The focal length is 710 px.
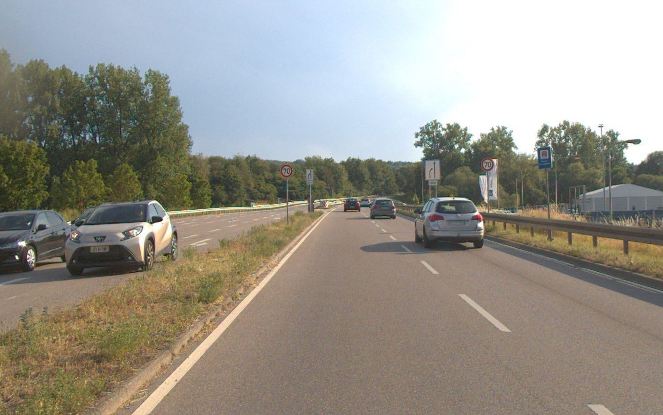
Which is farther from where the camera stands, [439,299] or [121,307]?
[439,299]

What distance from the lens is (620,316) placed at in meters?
9.04

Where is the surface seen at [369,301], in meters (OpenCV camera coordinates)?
(0.58, 1.34, 10.68)

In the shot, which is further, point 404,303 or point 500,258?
point 500,258

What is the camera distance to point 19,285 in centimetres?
1475

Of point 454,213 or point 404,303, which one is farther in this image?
point 454,213

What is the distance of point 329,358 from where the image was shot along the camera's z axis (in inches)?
272

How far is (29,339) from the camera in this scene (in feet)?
24.5

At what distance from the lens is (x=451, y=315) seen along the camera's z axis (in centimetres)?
938

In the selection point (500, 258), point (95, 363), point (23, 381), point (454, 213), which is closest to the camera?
point (23, 381)

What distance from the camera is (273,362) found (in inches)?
266

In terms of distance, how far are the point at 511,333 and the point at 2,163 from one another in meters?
70.8

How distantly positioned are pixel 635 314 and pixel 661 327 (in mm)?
878

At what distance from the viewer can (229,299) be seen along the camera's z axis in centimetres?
1031

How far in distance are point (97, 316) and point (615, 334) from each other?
5.94 m

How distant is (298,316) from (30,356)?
3699 mm

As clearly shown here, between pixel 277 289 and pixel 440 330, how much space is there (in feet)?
14.5

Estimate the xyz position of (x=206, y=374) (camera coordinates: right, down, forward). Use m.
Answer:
(-1.08, 1.37, 6.27)

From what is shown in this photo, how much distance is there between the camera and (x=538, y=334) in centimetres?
801

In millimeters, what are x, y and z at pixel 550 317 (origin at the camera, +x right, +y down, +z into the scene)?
(2814, 1347, 9095)

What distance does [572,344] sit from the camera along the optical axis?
7.42 meters

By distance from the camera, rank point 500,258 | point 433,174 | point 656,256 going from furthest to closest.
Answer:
point 433,174, point 500,258, point 656,256

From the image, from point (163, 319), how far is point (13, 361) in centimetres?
227
